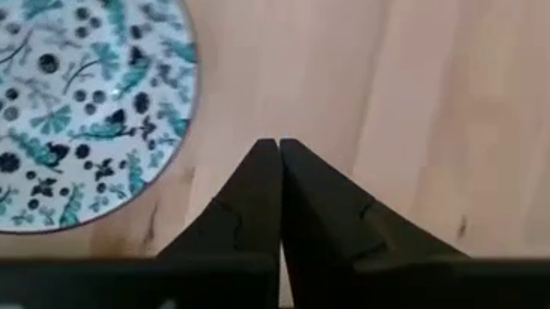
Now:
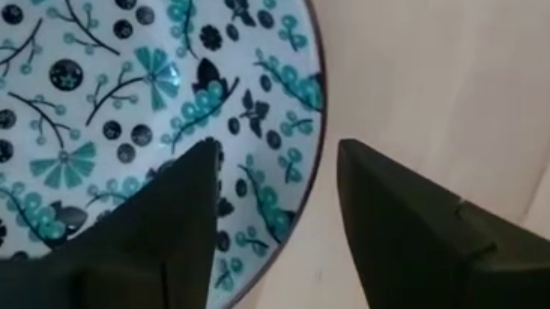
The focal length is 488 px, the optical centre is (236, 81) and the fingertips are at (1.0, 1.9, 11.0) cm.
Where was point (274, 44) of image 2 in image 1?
[168, 30]
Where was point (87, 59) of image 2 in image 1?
[61, 52]
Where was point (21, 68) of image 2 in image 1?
[19, 61]
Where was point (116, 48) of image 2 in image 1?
[78, 44]
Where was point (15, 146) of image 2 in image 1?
[20, 110]
